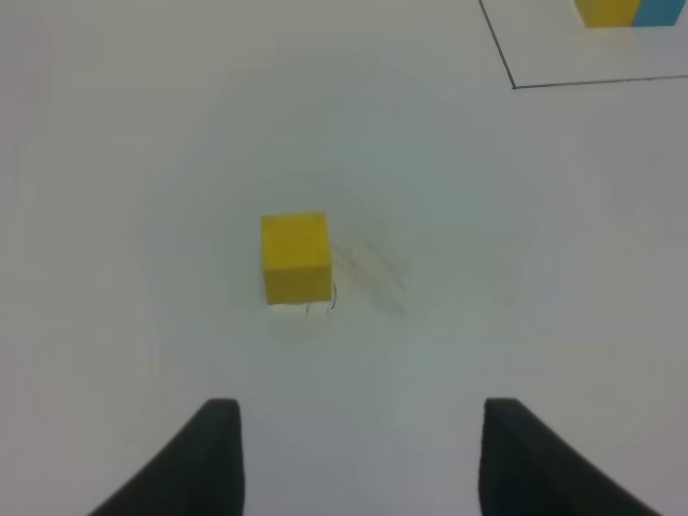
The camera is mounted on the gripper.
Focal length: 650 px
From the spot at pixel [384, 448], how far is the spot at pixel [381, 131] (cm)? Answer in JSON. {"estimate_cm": 23.8}
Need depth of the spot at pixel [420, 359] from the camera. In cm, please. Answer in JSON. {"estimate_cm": 38.5}
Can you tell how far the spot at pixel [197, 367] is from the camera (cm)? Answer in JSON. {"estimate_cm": 38.4}
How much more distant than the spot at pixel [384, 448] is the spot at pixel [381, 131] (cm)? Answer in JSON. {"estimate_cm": 13.3}
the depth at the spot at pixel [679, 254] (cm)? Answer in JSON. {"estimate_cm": 42.3}
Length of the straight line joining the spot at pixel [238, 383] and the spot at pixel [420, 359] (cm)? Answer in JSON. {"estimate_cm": 10.7}
